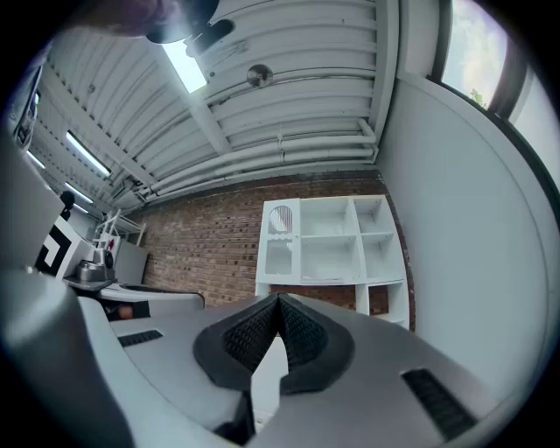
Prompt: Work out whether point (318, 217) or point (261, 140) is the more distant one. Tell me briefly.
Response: Point (261, 140) lies farther out.

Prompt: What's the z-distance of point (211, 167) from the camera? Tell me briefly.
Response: It's 1.61 m away.

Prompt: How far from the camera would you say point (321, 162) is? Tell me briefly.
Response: The depth is 1.40 m.

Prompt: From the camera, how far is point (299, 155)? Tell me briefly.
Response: 1.32 m or so.

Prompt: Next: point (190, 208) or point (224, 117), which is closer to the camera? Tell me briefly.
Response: Looks like point (224, 117).

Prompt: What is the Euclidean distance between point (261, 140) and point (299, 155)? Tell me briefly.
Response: 0.61 m

